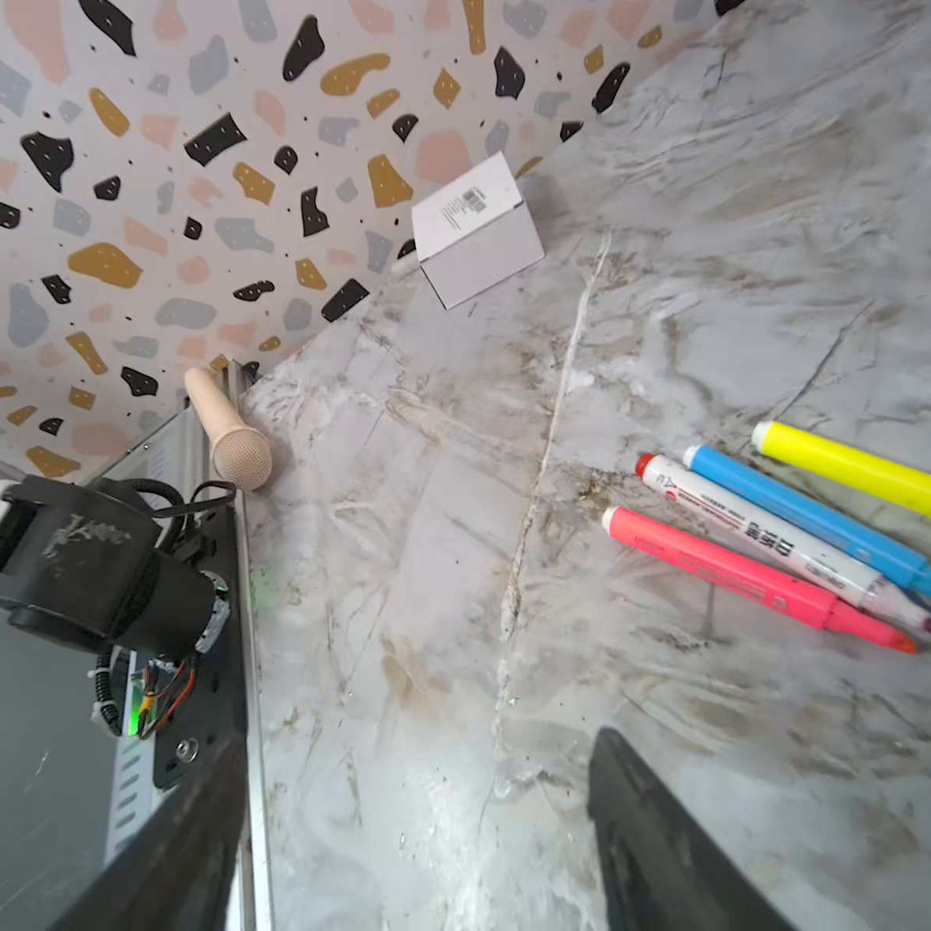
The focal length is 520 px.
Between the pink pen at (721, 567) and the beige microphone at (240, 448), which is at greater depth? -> The beige microphone
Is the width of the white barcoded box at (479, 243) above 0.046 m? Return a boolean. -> True
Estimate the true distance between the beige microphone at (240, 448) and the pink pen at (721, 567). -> 0.35 m
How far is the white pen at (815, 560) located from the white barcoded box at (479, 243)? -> 0.30 m
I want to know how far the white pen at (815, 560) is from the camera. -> 0.21 m
